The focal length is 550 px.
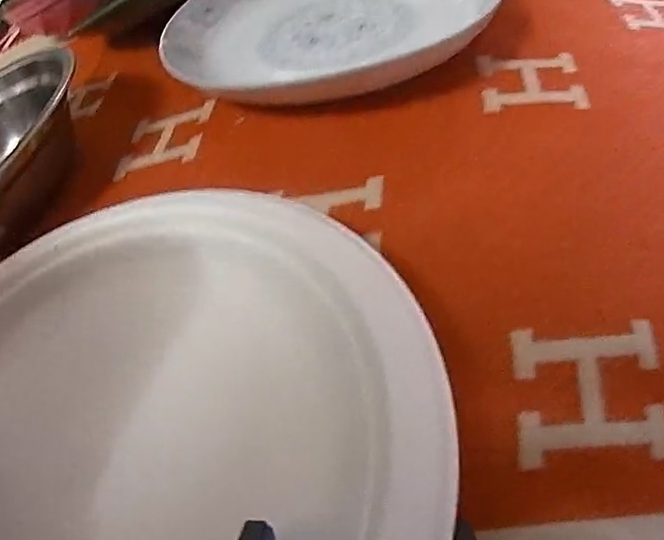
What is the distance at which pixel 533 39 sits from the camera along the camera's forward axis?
244 millimetres

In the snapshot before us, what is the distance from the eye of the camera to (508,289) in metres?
0.165

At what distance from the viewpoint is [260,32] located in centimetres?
28.6

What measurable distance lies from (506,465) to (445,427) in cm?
3.3

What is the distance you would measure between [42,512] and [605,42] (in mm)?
315

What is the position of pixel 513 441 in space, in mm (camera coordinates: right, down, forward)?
(50, 45, 137)

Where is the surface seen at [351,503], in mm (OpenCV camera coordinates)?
(4, 54, 117)

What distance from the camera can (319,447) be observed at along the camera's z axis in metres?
0.134

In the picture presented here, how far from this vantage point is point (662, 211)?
0.557 ft

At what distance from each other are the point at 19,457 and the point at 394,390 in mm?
136

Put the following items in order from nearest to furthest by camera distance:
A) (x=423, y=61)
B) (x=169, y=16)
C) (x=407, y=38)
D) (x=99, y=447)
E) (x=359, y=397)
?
(x=359, y=397) < (x=99, y=447) < (x=423, y=61) < (x=407, y=38) < (x=169, y=16)

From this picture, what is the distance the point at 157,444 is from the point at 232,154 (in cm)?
13.2

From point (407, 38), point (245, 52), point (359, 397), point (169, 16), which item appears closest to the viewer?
point (359, 397)

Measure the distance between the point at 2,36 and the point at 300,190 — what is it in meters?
0.539

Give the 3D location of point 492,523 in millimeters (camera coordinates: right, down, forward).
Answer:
(42, 64, 125)

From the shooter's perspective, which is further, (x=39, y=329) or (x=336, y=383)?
(x=39, y=329)

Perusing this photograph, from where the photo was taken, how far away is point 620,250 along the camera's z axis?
0.164 metres

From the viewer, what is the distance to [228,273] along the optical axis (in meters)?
0.176

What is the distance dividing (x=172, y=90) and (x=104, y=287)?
14.3 cm

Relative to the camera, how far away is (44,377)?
179 mm

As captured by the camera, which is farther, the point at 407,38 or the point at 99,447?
the point at 407,38

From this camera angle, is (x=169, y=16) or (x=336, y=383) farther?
(x=169, y=16)

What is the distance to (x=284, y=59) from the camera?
10.35 inches
